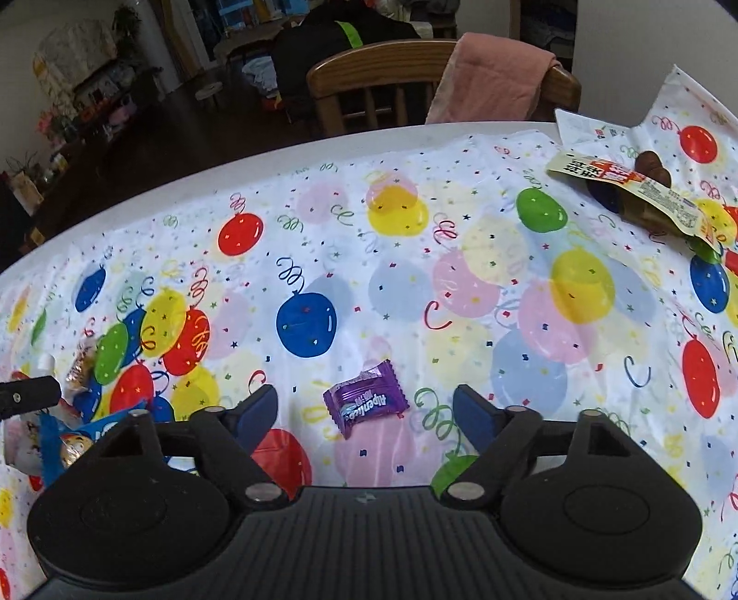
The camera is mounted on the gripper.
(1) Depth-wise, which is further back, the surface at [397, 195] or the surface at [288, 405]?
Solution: the surface at [397, 195]
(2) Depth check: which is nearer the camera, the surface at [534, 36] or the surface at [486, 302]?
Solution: the surface at [486, 302]
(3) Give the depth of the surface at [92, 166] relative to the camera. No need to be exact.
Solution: 2.06 m
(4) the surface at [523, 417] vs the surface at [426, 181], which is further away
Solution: the surface at [426, 181]
